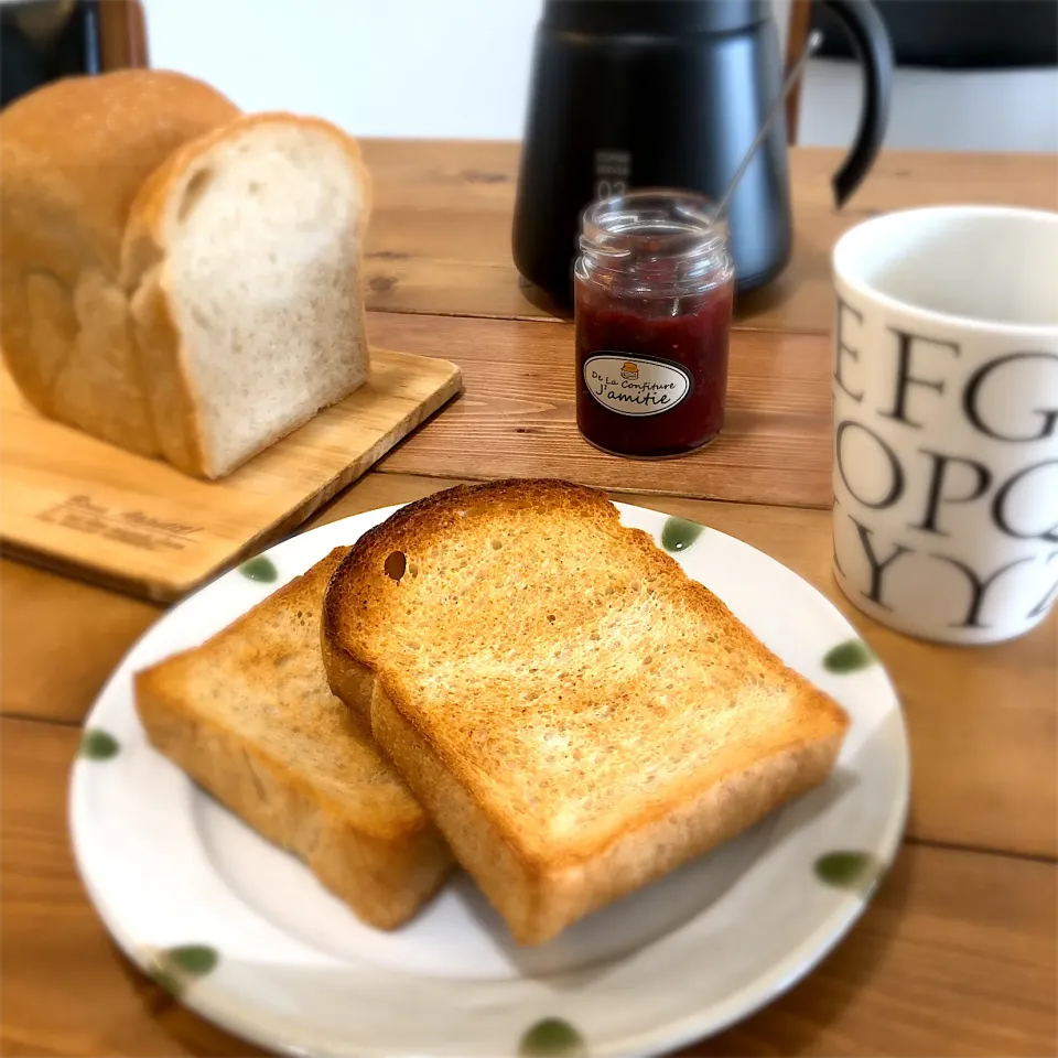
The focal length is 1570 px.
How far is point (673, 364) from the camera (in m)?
0.498
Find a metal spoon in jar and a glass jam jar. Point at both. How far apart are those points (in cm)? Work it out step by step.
Metal spoon in jar: at (770, 116), depth ≈ 54.3 cm
Glass jam jar: at (652, 324), depth ≈ 49.3 cm
Difference in the image plane ≈ 9.1 cm
Depth difference = 54.3 - 49.3 = 5.0 cm
Straight-line distance = √(difference in the image plane² + depth difference²) = √(9.1² + 5.0²) = 10.4 cm
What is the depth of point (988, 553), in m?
0.410
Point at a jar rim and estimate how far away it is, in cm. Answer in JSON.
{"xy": [652, 223], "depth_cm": 53.7}
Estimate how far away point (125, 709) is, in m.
0.400
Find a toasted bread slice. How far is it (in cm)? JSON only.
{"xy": [564, 697], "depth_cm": 39.9}
